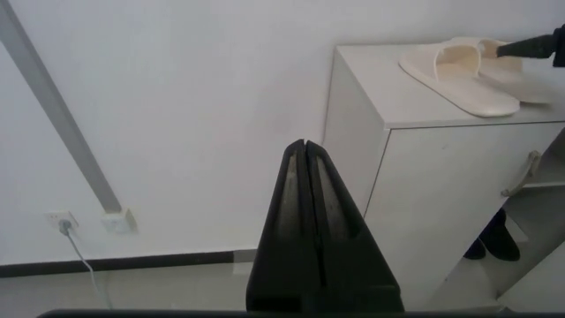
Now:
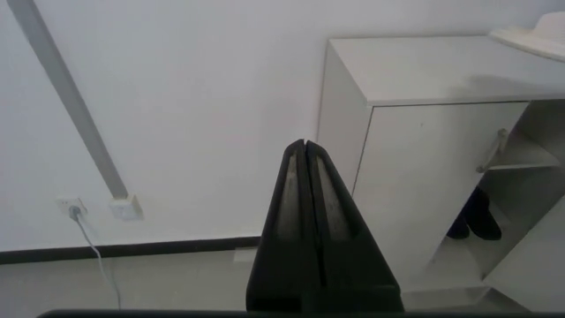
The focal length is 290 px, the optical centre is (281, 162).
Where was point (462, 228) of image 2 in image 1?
[477, 249]
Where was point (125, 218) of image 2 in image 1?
[119, 232]
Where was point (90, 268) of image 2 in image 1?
[82, 281]
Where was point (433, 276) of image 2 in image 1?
[444, 295]
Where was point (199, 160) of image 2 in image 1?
[195, 173]
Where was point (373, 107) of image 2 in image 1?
[391, 129]
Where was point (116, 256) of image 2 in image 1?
[109, 270]
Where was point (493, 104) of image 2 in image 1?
[526, 124]
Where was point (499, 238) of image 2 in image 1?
[517, 258]
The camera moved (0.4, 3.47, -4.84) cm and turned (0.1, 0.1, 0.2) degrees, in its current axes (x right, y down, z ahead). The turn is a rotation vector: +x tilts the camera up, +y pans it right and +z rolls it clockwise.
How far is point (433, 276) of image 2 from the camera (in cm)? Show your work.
Match in image 1: (444, 295)
Lens distortion: small
Corrected for the turn = (444, 295) rotated by (-0.1, -0.1, -0.2) degrees = (444, 295)
Disparity in y = 295 - 276 = 19 px
Pixels from centre = 295 - 162 = 133 px
Depth = (focal length · move down - pixels from centre · move ahead) / disparity = (290 · 3.47 - 133 · (-4.84)) / 19 = (1006.3 - (-643.72)) / 19 = 1650.02 / 19 = 86.8 cm
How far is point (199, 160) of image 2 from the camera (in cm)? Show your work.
Match in image 1: (195, 173)
Lens distortion: small
Corrected for the turn = (195, 173) rotated by (-0.1, -0.1, -0.2) degrees = (194, 174)
Disparity in y = 174 - 160 = 14 px
Pixels from centre = 174 - 162 = 12 px
Depth = (focal length · move down - pixels from centre · move ahead) / disparity = (290 · 3.47 - 12 · (-4.84)) / 14 = (1006.3 - (-58.08)) / 14 = 1064.38 / 14 = 76.0 cm
